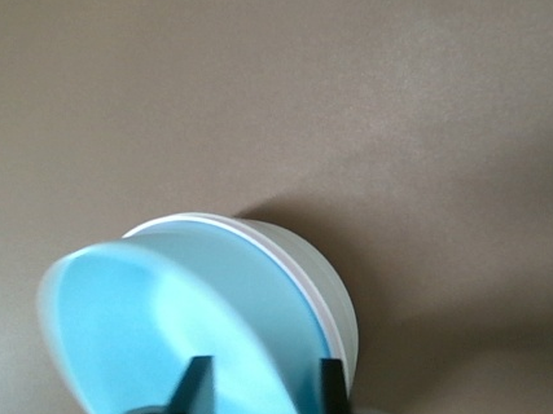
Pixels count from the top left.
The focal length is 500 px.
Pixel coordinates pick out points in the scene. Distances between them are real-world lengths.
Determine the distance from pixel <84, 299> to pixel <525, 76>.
Between pixel <84, 299> and pixel <525, 76>, the distance is 188 mm.
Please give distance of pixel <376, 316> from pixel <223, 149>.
Pixel <376, 316> and pixel <223, 149> sit about 105 mm from each other.
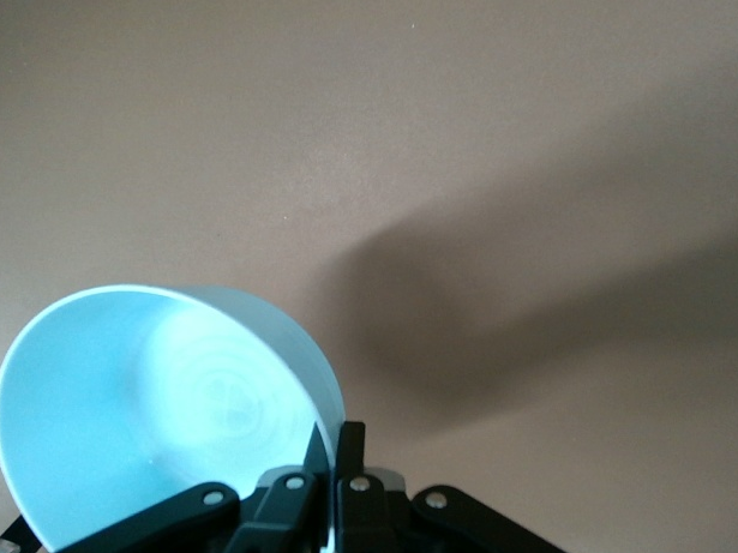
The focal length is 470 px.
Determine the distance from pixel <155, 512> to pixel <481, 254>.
Between pixel <155, 512> and pixel <481, 254>, the distance is 190 mm.
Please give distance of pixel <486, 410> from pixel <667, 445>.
Pixel <486, 410> and pixel <667, 445> sit about 94 mm from each other.
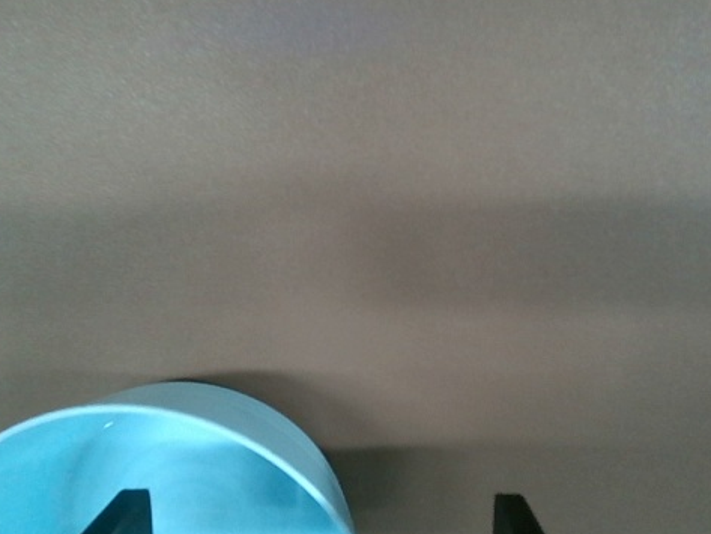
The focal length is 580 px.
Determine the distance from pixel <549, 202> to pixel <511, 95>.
Between pixel <549, 202> and pixel <511, 95>, the distance is 32 mm.
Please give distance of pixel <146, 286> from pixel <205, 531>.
Pixel <146, 286> and pixel <205, 531> sit about 83 mm from each other.
